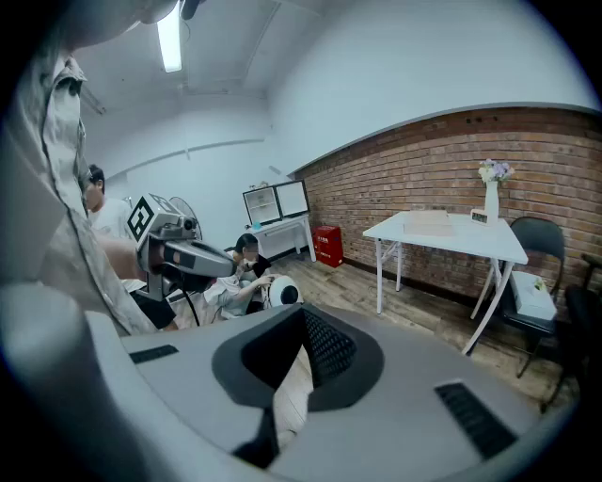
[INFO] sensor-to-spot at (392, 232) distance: 0.7 m
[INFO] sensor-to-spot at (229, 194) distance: 2.1 m
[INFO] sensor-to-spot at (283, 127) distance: 2.0 m
